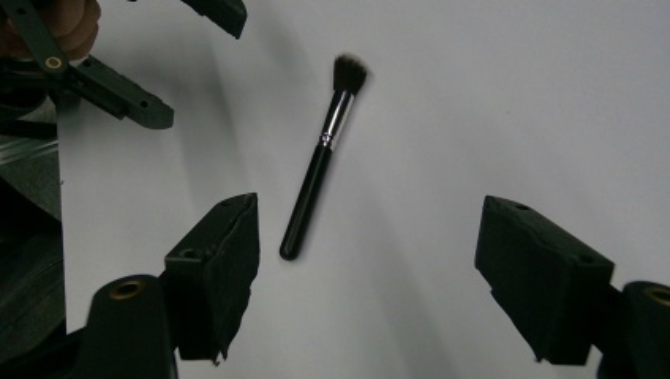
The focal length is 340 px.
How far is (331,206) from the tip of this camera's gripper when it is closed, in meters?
0.103

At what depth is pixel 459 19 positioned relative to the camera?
0.874ft

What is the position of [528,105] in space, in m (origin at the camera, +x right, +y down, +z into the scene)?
(0.131, -0.058, 0.230)

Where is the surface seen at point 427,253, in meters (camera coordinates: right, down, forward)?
(0.054, 0.036, 0.197)

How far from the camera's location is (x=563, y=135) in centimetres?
21.8

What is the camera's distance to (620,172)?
0.204 meters

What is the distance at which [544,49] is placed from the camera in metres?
0.247

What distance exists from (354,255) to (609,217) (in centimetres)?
14.7

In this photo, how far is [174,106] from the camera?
0.259 metres

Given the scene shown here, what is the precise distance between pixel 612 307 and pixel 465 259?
0.129m

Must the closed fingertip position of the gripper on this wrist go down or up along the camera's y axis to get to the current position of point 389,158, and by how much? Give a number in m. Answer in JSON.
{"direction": "up", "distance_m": 0.029}

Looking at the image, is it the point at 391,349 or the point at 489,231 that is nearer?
the point at 489,231

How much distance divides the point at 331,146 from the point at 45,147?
1.083 metres

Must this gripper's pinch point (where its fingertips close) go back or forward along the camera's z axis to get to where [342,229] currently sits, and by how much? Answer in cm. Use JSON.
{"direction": "forward", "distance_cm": 9.5}

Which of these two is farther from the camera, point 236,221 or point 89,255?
point 89,255

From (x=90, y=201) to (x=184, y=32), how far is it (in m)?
0.158

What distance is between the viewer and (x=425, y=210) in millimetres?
207

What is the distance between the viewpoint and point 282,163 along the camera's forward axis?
9.05 inches

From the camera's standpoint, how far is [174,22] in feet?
0.973

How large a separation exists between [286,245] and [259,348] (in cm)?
5.7

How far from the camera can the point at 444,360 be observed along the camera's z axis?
174 mm

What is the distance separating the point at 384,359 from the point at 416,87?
0.178 meters

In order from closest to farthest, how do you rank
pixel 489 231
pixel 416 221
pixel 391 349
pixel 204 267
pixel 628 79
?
pixel 204 267 < pixel 489 231 < pixel 391 349 < pixel 416 221 < pixel 628 79

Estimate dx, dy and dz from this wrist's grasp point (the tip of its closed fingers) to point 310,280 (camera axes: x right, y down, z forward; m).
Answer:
(-0.022, 0.043, 0.085)

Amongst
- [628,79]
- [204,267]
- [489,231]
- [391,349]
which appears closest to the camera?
[204,267]

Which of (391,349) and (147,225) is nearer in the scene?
(391,349)

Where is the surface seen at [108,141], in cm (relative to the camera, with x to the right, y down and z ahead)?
(-16.7, -3.7, 25.2)
